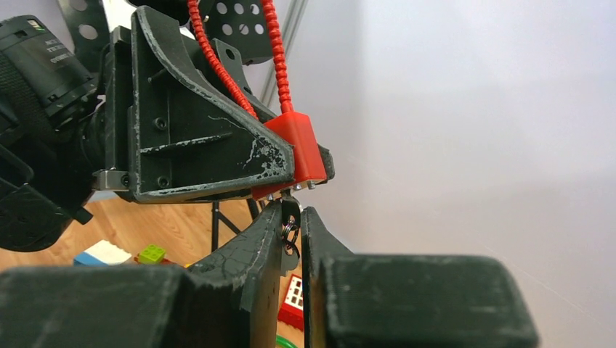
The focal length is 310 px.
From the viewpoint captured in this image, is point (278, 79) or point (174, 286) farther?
point (278, 79)

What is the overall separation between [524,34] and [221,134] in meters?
0.64

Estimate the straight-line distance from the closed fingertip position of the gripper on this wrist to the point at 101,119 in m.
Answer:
0.13

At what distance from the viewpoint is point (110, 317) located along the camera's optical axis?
1.21 inches

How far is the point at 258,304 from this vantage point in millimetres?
80

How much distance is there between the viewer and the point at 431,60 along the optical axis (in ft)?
2.15

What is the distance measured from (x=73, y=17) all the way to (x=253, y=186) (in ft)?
1.75

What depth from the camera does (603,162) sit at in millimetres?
507

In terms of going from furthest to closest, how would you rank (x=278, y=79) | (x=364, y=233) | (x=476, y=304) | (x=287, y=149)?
(x=364, y=233) → (x=278, y=79) → (x=287, y=149) → (x=476, y=304)

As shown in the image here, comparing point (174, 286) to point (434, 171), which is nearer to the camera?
point (174, 286)

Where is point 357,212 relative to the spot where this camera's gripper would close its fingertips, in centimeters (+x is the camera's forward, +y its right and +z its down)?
(65.8, 14.3, 8.7)

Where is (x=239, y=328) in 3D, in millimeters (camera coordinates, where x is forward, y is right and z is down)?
(62, -13, 31)

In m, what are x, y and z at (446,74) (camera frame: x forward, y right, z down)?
(0.640, 0.292, -0.203)

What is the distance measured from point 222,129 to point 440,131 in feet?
2.03

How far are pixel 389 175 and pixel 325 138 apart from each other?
8.08 inches

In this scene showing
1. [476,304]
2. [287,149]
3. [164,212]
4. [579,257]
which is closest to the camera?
[476,304]

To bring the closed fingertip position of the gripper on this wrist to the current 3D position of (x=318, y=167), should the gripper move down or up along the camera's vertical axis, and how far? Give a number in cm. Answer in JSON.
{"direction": "up", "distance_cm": 2.0}

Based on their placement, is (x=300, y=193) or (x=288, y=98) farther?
(x=300, y=193)

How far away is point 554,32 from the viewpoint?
52.7 cm

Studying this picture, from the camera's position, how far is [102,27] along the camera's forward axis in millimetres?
495

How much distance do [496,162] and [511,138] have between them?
0.164ft

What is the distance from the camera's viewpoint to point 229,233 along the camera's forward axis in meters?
0.74

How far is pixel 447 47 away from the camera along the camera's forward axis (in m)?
0.63

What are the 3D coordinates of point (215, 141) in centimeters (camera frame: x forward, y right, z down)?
(13.7, -3.9, -1.4)

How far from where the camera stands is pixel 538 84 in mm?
548

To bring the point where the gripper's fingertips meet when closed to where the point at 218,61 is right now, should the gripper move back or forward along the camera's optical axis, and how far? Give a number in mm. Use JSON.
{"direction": "forward", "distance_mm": 30}

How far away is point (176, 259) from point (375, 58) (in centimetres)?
62.2
